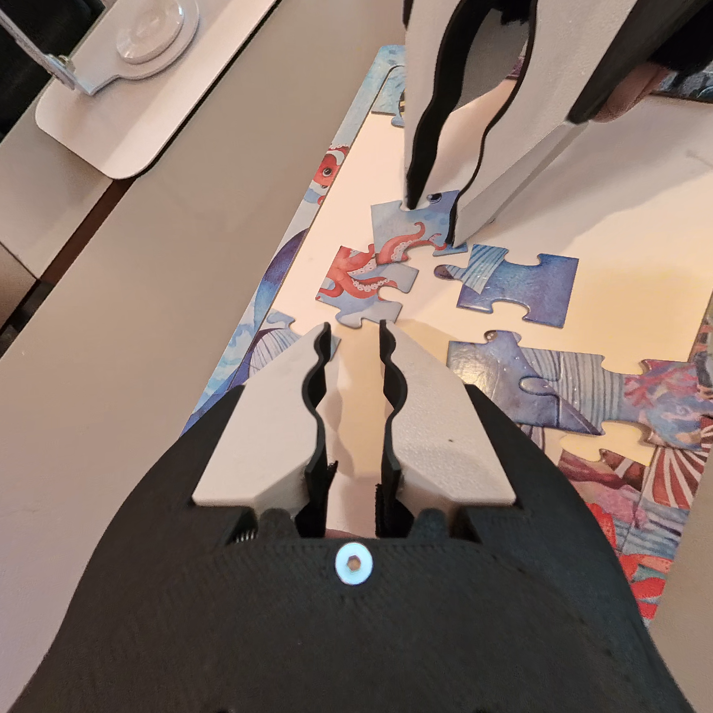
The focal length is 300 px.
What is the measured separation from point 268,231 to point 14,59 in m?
1.23

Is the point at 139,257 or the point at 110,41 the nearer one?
the point at 139,257

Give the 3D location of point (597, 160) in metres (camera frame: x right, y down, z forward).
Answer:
(0.118, -0.095, 0.146)

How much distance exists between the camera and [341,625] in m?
0.04

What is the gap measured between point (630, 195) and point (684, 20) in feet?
0.29

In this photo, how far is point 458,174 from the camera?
0.16 metres

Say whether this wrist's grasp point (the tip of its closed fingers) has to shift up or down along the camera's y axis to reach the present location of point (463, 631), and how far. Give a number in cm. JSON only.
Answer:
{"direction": "down", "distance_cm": 5.4}

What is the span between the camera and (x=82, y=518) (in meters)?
0.17

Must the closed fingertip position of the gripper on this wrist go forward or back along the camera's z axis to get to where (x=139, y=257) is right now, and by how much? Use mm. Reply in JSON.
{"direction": "forward", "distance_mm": 53}

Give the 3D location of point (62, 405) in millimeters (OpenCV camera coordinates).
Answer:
(-189, 32, 193)

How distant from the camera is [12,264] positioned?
9.20 inches

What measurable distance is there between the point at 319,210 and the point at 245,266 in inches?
2.21

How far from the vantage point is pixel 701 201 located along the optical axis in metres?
0.13

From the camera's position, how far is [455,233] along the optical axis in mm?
141

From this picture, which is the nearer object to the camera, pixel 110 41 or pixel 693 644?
pixel 693 644

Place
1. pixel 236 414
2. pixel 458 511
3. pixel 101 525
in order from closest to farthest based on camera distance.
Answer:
pixel 458 511 → pixel 236 414 → pixel 101 525

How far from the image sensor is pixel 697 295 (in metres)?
0.12

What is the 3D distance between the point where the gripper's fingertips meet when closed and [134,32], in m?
0.32

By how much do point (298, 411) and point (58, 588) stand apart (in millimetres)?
206

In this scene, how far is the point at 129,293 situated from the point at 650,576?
30.2cm

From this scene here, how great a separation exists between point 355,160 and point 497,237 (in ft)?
0.31

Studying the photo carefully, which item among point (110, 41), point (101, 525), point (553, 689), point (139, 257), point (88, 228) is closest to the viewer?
point (553, 689)

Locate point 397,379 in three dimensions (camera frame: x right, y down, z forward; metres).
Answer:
(0.014, 0.008, 0.100)

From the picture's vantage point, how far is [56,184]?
0.24 metres

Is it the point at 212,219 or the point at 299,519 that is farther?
the point at 212,219

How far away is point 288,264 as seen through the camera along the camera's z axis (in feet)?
0.57

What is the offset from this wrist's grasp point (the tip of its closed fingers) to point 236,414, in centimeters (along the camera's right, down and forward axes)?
(-3.3, 3.2, -6.8)
